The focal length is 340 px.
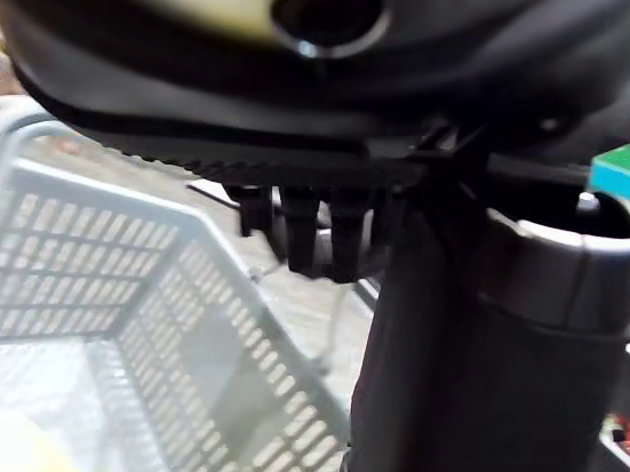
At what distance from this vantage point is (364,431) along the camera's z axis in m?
0.073

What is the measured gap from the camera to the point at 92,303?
1.199 ft

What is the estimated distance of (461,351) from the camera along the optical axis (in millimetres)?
52

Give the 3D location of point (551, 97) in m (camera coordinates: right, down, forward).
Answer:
(0.033, -0.020, 0.047)

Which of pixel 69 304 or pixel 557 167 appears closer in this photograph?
pixel 557 167

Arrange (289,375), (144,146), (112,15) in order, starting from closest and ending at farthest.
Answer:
(112,15)
(144,146)
(289,375)

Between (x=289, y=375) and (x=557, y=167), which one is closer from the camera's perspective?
(x=557, y=167)

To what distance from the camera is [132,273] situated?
0.371 metres

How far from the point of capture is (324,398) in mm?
262

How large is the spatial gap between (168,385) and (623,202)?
0.395 metres

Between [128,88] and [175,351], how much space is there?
356 millimetres

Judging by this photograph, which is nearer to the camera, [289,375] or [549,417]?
[549,417]

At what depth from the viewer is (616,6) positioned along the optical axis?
0.037 metres

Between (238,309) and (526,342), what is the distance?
0.301 m

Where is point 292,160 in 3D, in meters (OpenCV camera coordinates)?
(-0.004, -0.015, 0.067)

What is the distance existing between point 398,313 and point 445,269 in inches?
0.55

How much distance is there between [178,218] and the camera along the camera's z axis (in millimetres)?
362

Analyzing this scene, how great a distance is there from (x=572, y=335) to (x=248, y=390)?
30.0 centimetres

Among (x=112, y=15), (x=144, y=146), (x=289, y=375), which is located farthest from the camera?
(x=289, y=375)

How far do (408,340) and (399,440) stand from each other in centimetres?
1.9

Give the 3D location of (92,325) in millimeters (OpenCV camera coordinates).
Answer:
(-242, 97, 378)

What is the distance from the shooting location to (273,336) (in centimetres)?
29.9

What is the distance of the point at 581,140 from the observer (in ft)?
0.172
